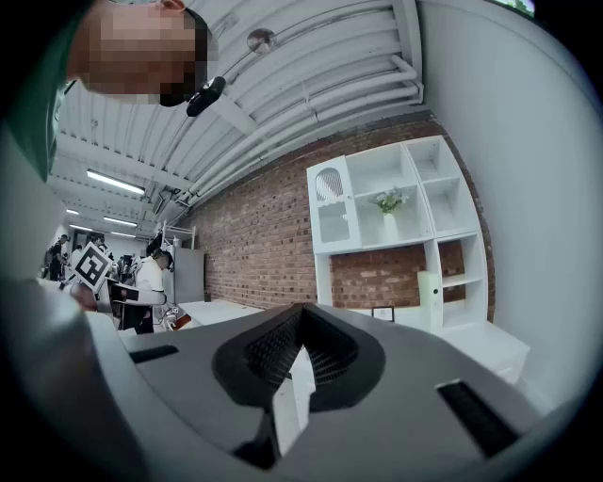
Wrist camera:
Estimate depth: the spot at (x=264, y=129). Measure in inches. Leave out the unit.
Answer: 49
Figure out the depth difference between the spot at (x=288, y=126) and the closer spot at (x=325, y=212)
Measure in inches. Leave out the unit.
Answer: 20
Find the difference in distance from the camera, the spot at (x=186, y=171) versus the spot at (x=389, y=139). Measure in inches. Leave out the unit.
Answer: 42
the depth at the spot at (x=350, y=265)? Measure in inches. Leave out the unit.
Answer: 44
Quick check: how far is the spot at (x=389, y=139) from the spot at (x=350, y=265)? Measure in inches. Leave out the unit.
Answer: 48
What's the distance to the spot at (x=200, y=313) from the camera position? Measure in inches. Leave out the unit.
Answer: 45
